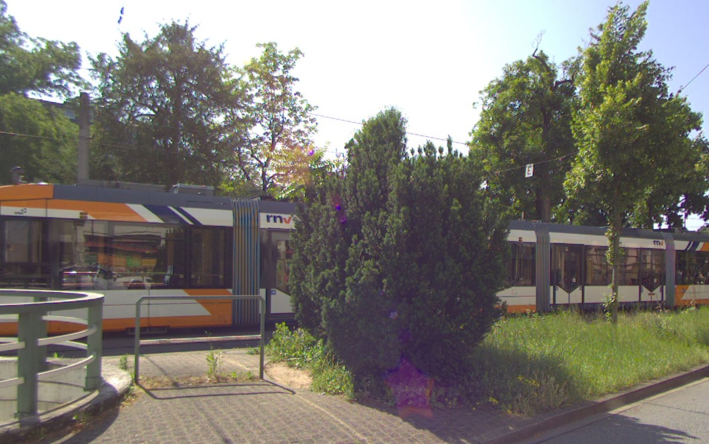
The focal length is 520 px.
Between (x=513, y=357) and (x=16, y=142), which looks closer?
(x=513, y=357)

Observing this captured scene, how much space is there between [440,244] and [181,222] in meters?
8.10

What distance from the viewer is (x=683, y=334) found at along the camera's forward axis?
1013cm

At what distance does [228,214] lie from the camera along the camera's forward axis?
12779 mm

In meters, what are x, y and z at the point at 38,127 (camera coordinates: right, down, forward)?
(-16.77, -4.78, 28.44)

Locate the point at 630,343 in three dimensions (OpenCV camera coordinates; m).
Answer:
(4.36, 1.83, 7.95)

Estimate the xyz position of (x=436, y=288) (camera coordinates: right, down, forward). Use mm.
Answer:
(911, 710, 5686)

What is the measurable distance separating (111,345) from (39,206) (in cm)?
321

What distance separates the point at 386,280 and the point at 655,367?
4.49 meters

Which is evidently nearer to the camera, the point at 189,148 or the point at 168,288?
the point at 168,288

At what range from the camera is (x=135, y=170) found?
73.0 ft

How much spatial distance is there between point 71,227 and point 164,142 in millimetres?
11215

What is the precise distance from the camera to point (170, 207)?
1215cm

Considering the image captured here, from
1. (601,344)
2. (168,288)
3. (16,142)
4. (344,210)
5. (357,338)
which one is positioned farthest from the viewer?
(16,142)

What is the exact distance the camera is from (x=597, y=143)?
35.5ft

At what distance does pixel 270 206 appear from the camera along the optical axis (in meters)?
13.4

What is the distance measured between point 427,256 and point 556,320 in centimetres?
464

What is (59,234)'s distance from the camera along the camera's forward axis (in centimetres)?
1100

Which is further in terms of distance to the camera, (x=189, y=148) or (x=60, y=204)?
(x=189, y=148)

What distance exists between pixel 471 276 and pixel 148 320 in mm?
8571

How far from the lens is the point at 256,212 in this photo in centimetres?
1308

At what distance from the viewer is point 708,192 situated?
54.7m

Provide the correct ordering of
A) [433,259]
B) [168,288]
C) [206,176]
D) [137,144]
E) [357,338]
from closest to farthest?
[433,259], [357,338], [168,288], [137,144], [206,176]
